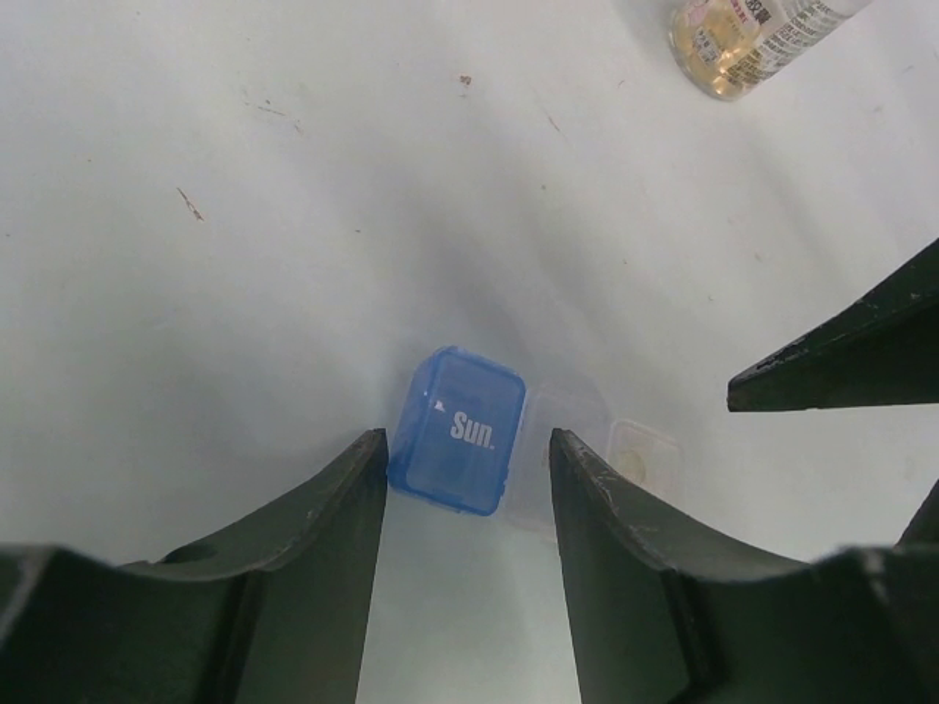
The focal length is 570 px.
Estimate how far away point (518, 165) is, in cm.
20.5
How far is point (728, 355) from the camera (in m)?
0.228
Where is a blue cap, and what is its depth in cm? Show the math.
Location: (461, 417)
Edge pixels: (437, 502), (482, 357)
Apparent span = √((482 - 437)² + (502 - 357)²) = 152 px
Physical span ≈ 3.9 cm
Depth = focal length × physical span / apparent span = 570 × 3.9 / 152 = 14.6 cm
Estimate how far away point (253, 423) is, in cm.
14.7
